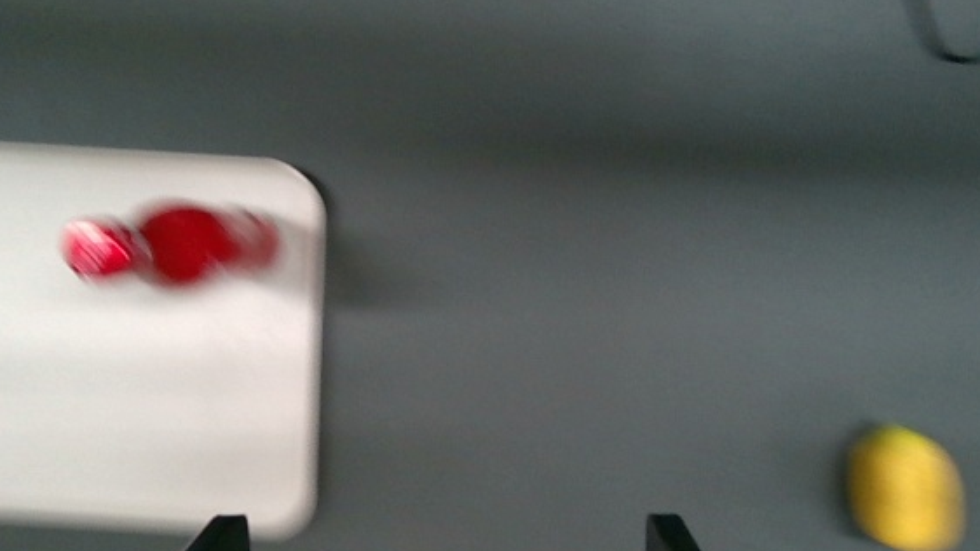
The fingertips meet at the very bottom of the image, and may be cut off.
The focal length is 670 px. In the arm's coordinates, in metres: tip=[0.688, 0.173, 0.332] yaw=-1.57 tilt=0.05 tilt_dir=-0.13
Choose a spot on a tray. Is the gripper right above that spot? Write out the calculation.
Tray: at (91, 421)
Spot straight below the gripper: (468, 335)
Error right in the image ≈ -0.276 m
Error up in the image ≈ -0.056 m
Image right, in the arm's axes = (cos(yaw), sin(yaw)) = (cos(-1.57), sin(-1.57)) = (0.001, -1.000)
Image up, in the arm's axes = (-sin(yaw), cos(yaw)) = (1.000, 0.001)
Move = error right · image right + error up · image up = -0.276 · (0.001, -1.000) + (-0.056) · (1.000, 0.001) = (-0.056, 0.276) m
Target = tip + move = (0.688, 0.173) + (-0.056, 0.276) = (0.632, 0.449) m
Length of the move = √((-0.056)² + 0.276²) = 0.282 m
Lined up (within 0.02 m)? 0.282 ≥ 0.02, so no
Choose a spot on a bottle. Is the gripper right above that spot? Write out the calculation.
Bottle: at (180, 244)
Spot straight below the gripper: (468, 335)
Error right in the image ≈ -0.140 m
Error up in the image ≈ 0.069 m
Image right, in the arm's axes = (cos(yaw), sin(yaw)) = (cos(-1.57), sin(-1.57)) = (0.001, -1.000)
Image up, in the arm's axes = (-sin(yaw), cos(yaw)) = (1.000, 0.001)
Move = error right · image right + error up · image up = -0.140 · (0.001, -1.000) + 0.069 · (1.000, 0.001) = (0.069, 0.140) m
Target = tip + move = (0.688, 0.173) + (0.069, 0.140) = (0.757, 0.313) m
Length of the move = √(0.069² + 0.140²) = 0.156 m
Lined up (within 0.02 m)? 0.156 ≥ 0.02, so no
